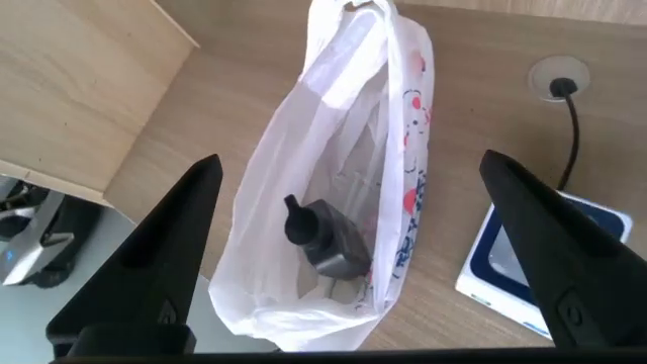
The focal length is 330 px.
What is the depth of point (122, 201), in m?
0.56
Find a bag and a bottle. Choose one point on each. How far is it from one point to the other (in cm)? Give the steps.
Bag: at (335, 131), depth ≈ 42.6 cm
Bottle: at (328, 238), depth ≈ 27.7 cm
Difference across the image ≈ 11.2 cm
Depth difference = 42.6 - 27.7 = 14.9 cm
Straight-line distance = √(difference across the image² + depth difference²) = √(11.2² + 14.9²) = 18.6 cm
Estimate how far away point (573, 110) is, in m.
0.34
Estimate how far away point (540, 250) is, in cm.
8.8
